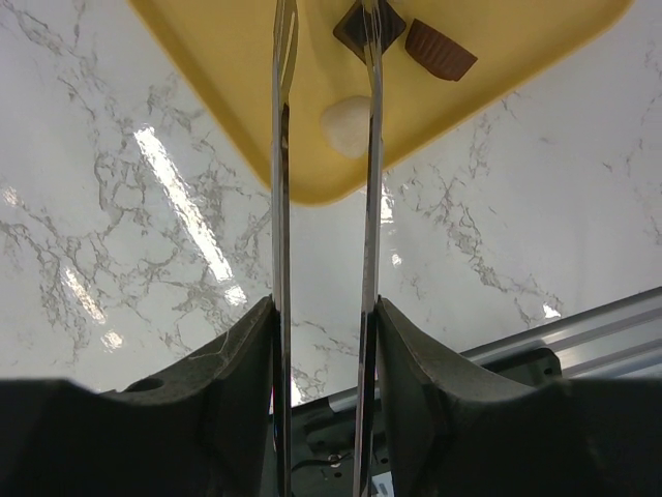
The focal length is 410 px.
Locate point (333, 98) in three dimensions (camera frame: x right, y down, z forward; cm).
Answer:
(0.2, -8.1, 21.7)

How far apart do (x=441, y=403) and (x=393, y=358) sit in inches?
1.61

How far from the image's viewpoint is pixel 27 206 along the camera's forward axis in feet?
0.762

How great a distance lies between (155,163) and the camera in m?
0.227

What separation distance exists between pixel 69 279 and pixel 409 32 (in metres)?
0.245

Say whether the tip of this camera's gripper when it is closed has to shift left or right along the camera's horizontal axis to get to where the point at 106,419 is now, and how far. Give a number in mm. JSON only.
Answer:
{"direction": "left", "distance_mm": 21}

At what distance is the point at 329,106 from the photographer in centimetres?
21.8

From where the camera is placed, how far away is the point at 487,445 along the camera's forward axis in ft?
0.165

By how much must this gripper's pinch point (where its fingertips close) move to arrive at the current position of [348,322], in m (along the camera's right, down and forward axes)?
(0.015, 0.030, 0.132)

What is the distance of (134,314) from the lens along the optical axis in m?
0.267

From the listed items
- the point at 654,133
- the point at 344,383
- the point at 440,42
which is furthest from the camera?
the point at 344,383

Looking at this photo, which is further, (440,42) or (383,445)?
(383,445)

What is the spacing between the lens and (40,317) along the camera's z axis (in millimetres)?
264

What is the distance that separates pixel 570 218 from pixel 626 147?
0.168 feet

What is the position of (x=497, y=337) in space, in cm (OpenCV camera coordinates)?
(12.3, 6.4, 29.6)

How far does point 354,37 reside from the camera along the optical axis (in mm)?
195

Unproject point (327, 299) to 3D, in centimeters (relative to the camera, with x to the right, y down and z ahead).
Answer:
(-0.1, 3.4, 27.2)

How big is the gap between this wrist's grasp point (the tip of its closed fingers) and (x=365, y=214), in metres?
0.110

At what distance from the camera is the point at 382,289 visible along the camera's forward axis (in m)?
0.272

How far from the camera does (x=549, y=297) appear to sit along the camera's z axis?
0.284 metres

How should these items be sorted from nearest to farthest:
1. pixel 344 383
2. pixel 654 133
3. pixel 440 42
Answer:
pixel 440 42, pixel 654 133, pixel 344 383

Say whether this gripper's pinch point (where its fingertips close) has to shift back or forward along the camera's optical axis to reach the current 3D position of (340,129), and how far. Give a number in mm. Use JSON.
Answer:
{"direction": "forward", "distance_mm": 62}

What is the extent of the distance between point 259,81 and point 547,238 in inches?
8.05

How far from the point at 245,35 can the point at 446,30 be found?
102 mm

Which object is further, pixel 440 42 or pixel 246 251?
pixel 246 251

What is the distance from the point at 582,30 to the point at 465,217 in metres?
0.114

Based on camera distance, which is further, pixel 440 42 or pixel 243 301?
pixel 243 301
